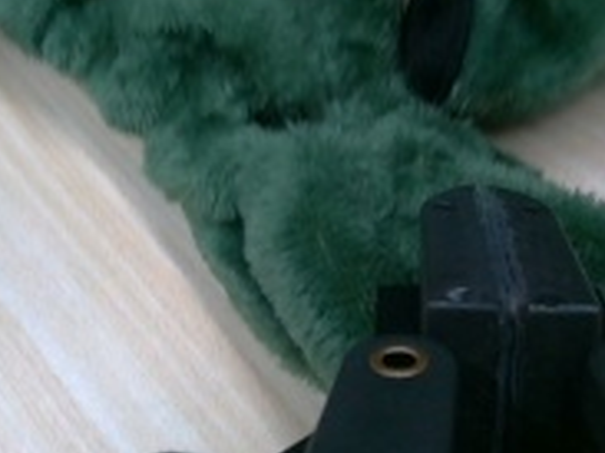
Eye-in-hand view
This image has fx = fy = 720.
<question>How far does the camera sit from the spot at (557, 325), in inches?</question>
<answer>Its depth is about 2.8in.</answer>
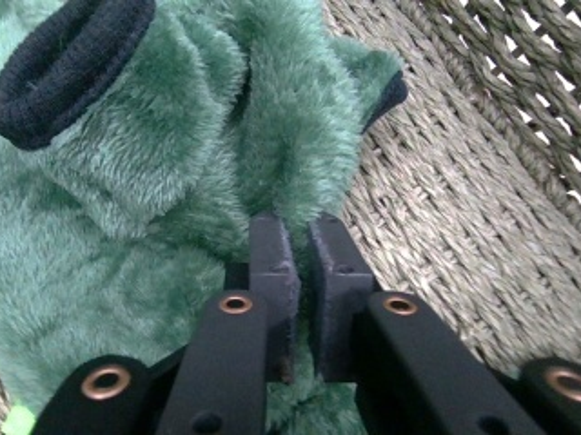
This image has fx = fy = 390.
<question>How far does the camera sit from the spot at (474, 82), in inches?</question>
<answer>Its depth is about 6.3in.</answer>
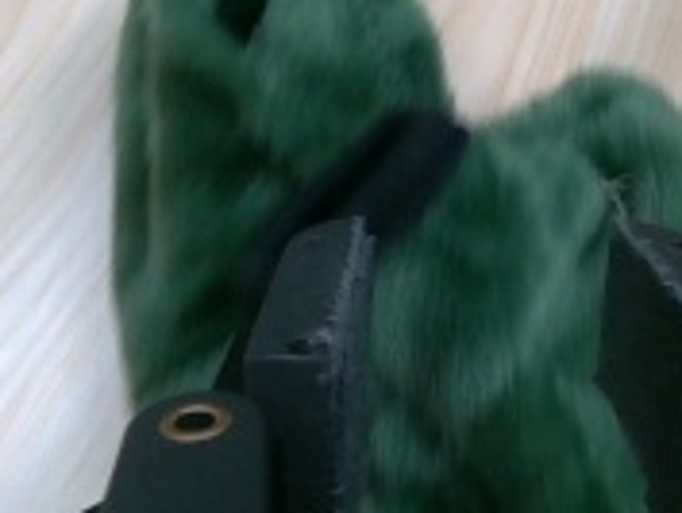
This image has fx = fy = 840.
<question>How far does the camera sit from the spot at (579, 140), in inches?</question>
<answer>Its depth is about 6.7in.</answer>
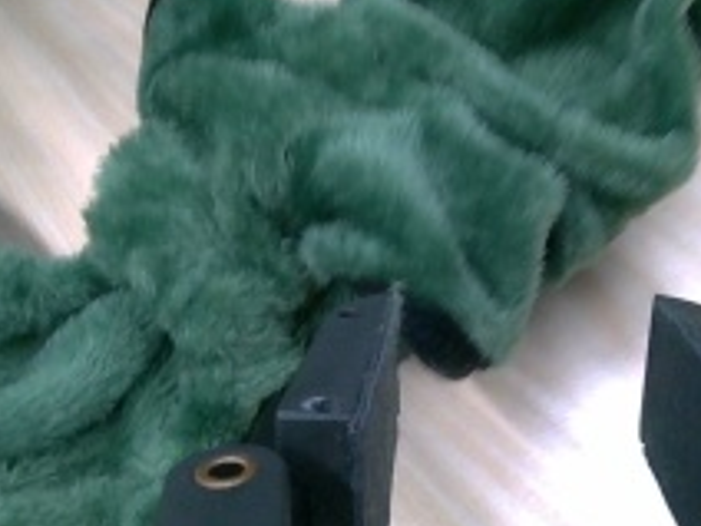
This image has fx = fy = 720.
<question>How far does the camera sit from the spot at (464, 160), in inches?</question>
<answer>Its depth is about 6.0in.</answer>
